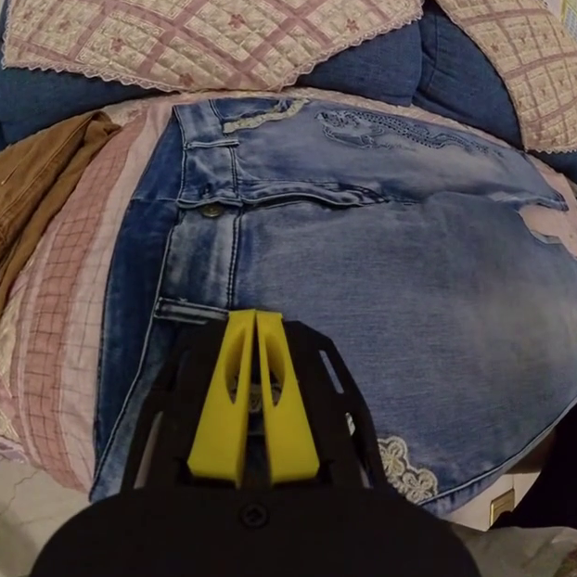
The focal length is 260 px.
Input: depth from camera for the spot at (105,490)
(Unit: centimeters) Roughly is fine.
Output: 13
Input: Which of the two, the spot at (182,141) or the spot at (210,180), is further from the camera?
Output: spot at (182,141)
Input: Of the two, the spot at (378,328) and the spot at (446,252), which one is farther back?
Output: spot at (446,252)
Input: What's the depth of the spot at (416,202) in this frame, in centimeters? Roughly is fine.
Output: 34
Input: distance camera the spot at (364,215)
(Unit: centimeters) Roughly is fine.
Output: 31
